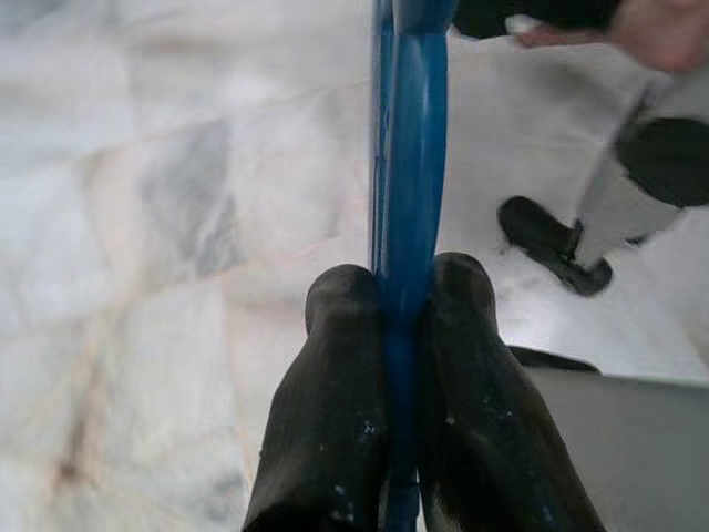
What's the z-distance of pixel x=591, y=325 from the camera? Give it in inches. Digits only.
25.8

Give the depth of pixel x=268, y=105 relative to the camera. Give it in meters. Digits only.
0.747

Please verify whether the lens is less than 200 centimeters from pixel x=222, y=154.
yes

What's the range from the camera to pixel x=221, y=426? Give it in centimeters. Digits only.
65.0

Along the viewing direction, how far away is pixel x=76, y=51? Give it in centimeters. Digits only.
80.0

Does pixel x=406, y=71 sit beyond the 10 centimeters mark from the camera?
no

